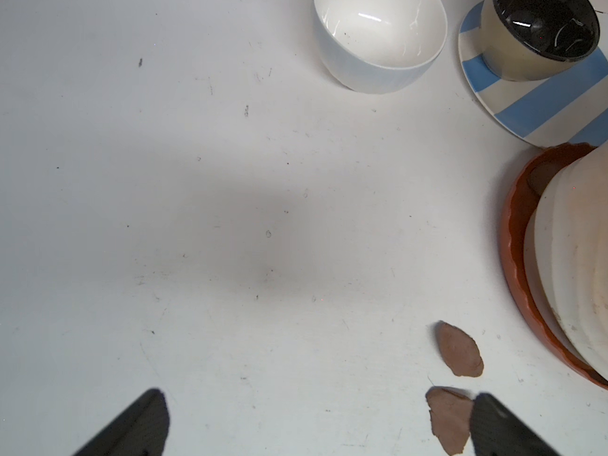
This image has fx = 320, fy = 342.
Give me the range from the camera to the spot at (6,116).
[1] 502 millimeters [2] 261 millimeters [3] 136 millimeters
2

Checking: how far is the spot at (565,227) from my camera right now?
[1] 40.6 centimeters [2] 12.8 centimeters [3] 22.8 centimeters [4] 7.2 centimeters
3

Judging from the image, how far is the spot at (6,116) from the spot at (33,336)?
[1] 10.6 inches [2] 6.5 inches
2

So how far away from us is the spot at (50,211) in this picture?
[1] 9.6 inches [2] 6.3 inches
1

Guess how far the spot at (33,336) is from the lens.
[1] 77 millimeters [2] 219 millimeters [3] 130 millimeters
2

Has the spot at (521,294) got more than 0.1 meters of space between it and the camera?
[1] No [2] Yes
2

